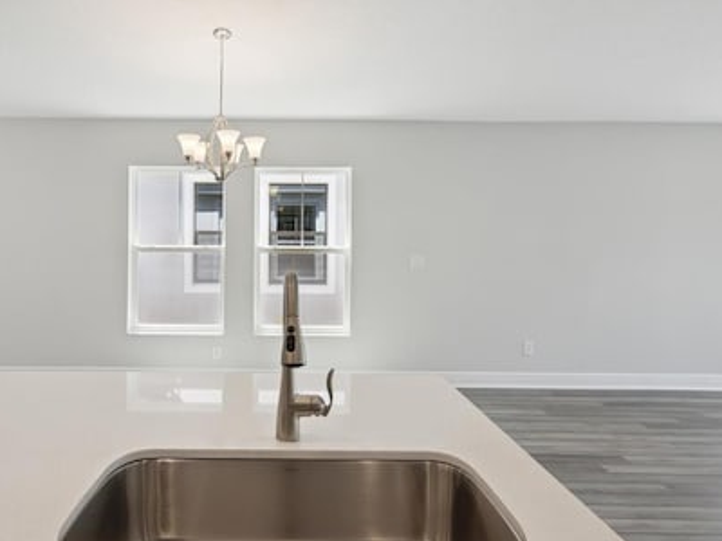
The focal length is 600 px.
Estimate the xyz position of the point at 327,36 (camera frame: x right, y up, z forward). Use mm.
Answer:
(-202, 1374, 3446)

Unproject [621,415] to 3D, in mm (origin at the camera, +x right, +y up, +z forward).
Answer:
(1960, -1097, 4944)

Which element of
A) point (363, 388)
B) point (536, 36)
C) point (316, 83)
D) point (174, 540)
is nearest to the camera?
point (174, 540)

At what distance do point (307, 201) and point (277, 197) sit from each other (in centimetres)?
29

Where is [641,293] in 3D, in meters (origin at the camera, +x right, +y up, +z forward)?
(2.49, -0.19, 5.80)

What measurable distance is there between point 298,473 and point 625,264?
17.3ft

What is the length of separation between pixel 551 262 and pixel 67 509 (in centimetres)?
531

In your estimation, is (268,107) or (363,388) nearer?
(363,388)

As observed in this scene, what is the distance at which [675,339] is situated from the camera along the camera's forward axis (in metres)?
5.85

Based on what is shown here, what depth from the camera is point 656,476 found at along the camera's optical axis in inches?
147

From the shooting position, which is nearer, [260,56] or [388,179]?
[260,56]

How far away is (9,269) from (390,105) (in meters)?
3.62

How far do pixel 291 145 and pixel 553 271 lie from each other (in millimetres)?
2629

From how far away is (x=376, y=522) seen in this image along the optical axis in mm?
1141

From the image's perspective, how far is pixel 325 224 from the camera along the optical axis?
5.52m

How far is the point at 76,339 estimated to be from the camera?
201 inches

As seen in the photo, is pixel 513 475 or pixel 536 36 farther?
pixel 536 36

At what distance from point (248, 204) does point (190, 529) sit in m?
4.39

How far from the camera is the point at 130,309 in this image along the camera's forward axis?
5220 mm

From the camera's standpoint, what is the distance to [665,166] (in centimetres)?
574

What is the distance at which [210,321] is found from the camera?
5.44 m

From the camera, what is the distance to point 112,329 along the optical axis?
516 centimetres

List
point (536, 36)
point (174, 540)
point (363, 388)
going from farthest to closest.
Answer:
point (536, 36) → point (363, 388) → point (174, 540)
